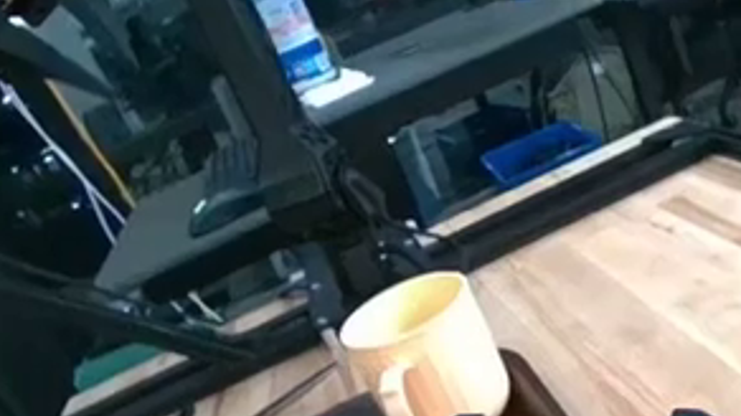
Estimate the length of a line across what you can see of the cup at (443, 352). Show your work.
Physical span ≈ 8.5 cm
Opposite edges: (361, 384), (491, 335)
Span in the image = √((491 − 361)² + (384 − 335)²) = 139 px
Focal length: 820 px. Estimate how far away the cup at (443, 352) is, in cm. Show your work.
Depth = focal length × physical span / span in the image = 820 × 8.5 / 139 = 50.1 cm
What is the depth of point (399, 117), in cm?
109.2
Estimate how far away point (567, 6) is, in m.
1.179
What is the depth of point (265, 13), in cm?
129.7
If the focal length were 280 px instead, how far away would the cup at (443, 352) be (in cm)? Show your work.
Depth = focal length × physical span / span in the image = 280 × 8.5 / 139 = 17.1 cm
